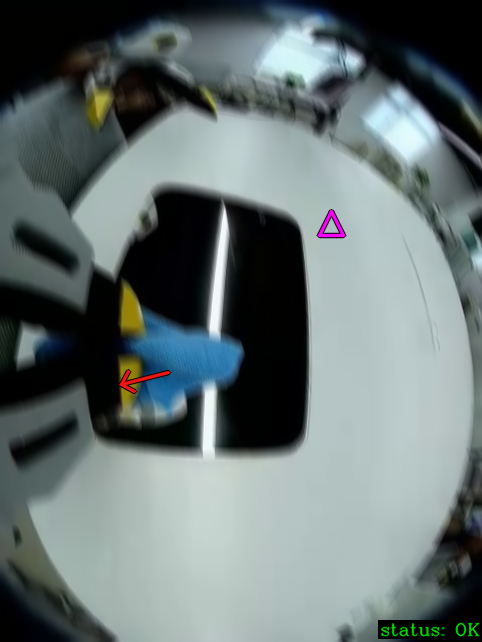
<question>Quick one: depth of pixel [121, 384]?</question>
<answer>approx. 78 millimetres</answer>
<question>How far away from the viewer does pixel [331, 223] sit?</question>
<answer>approx. 255 millimetres</answer>
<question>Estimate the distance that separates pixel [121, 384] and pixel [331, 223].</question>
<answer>approx. 300 millimetres</answer>
